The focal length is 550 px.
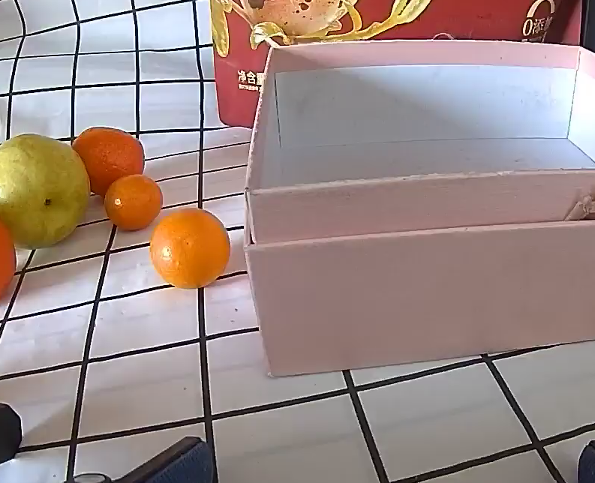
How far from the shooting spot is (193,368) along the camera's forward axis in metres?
0.193

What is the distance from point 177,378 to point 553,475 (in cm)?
12.8

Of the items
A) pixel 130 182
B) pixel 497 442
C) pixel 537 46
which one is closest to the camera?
pixel 497 442

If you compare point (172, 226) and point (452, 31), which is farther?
point (452, 31)

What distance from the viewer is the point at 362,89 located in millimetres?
328

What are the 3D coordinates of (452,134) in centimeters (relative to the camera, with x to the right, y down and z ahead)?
(9.5, -6.9, 33.9)

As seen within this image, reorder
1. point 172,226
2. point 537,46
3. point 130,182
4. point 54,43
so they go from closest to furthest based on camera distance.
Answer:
point 172,226 < point 130,182 < point 537,46 < point 54,43

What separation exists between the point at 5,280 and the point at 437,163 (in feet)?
0.778

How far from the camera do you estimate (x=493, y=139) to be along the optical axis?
1.113 feet

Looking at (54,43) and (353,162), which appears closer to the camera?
(353,162)

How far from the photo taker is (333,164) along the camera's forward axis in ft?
1.045

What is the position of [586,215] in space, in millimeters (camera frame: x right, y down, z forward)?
(88, -10, 156)

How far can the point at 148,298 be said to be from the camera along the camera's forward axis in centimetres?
23.2

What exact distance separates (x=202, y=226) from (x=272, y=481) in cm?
11.0

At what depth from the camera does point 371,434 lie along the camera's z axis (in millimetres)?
160

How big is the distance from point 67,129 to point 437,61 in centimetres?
25.3

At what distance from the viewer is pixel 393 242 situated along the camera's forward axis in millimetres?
161

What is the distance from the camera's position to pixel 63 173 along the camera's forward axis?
0.260 meters

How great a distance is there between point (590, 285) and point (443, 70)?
0.195 metres

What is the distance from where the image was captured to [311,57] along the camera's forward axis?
0.321 meters

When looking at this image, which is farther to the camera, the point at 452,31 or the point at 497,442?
the point at 452,31

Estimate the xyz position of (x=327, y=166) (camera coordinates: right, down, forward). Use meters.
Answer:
(0.016, -0.042, 0.316)

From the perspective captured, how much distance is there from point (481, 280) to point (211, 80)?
29.8 cm
